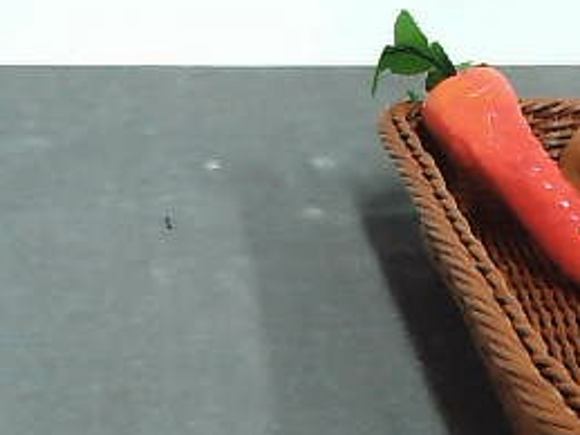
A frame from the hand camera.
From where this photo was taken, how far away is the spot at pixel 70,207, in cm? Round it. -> Roughly 52 centimeters.
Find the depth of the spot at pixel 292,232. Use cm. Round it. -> Roughly 51 centimeters.
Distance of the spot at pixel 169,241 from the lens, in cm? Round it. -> Roughly 49 centimeters.
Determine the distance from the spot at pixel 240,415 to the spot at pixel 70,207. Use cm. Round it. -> Roughly 20 centimeters.
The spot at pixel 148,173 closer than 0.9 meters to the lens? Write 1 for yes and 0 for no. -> 1
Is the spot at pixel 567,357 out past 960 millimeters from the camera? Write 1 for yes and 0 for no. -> 0
